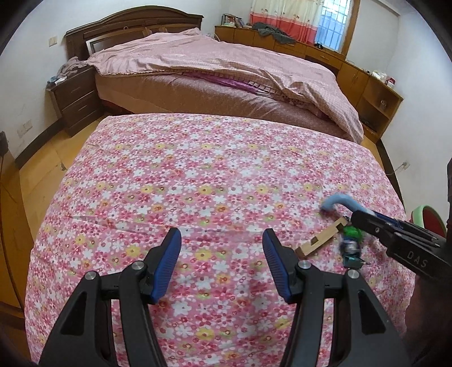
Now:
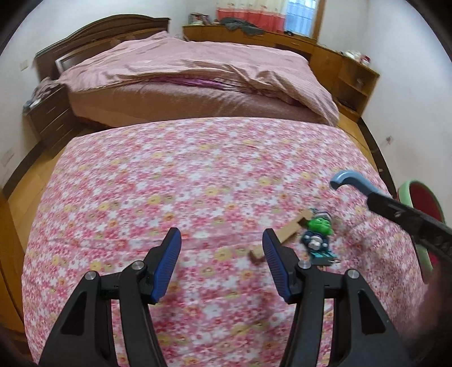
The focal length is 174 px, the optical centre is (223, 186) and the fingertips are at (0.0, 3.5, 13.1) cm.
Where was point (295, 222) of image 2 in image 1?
[334, 227]
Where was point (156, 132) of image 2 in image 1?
[204, 124]
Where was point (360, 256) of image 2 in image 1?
[380, 265]
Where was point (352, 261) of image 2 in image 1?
[374, 268]
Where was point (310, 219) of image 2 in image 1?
[345, 225]
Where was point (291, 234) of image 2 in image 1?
[329, 238]
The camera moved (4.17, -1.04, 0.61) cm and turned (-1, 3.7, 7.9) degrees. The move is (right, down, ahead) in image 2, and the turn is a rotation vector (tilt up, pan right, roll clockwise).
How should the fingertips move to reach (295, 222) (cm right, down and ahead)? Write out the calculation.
In image 1: (334, 227)
Lens distortion: too large to triangulate
Depth by eye ~ 15.1 cm
Right of the camera ~ 6.7 cm
Down from the camera ~ 3.4 cm
From the fingertips = (right, down, depth) - fingertips = (6.7, 3.4, 15.1) - (0.0, 3.5, 13.1) = (6.7, -0.1, 2.0) cm
Between the fingers? no
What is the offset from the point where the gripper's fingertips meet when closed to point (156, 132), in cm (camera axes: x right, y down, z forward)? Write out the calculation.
In image 1: (204, 124)
Lens distortion: too large to triangulate
Depth by eye ~ 23.8 cm
Right of the camera ~ -10.0 cm
Down from the camera ~ -8.2 cm
From the fingertips = (right, down, depth) - fingertips = (-10.0, -8.2, 23.8) - (0.0, 3.5, 13.1) = (-10.0, -11.7, 10.7) cm
Between the fingers? no
